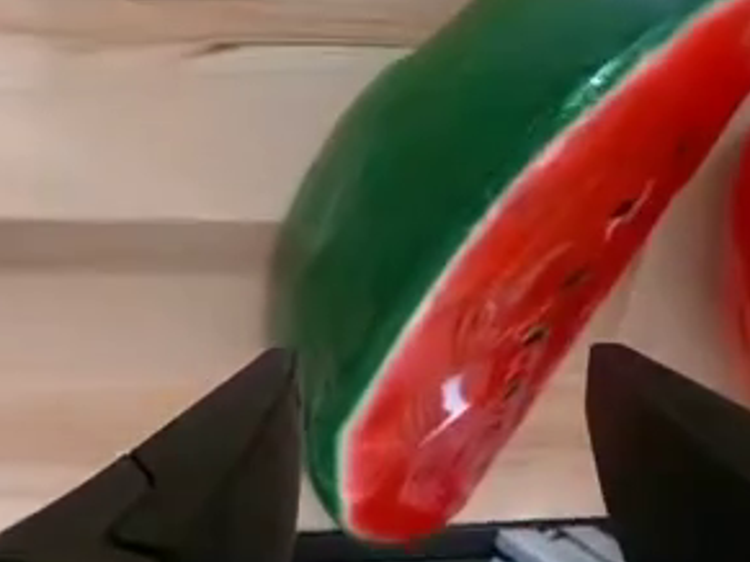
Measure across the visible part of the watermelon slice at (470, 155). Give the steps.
True span ≈ 5.7 cm
Opposite edges: (371, 85), (626, 266)
Apparent span = √((626 - 371)² + (266 - 85)²) = 313 px
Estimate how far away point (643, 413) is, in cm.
8.7
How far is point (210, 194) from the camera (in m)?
0.16
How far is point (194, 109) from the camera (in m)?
0.15
